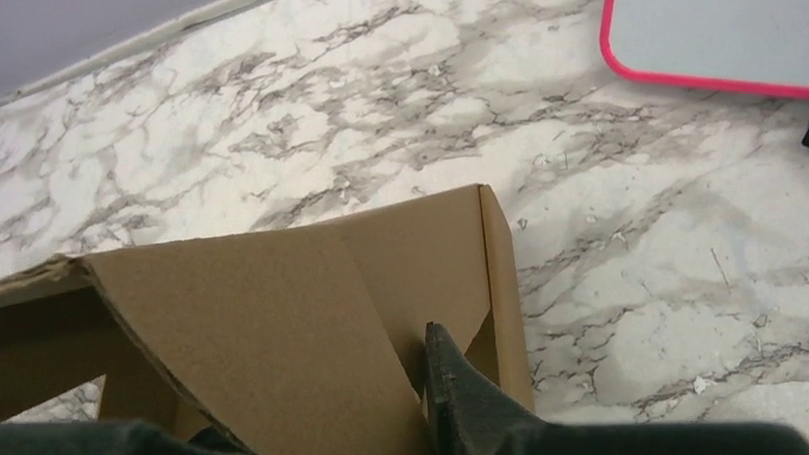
(1) After the wrist spins the camera 360 degrees about its viewing axis, where does the whiteboard at (770, 38) appear, left or right?
a. left b. right
Solution: b
(2) If you had to point to where the cardboard at (246, 333) isn't, would you point left or right of centre?
a. left b. right
Solution: b
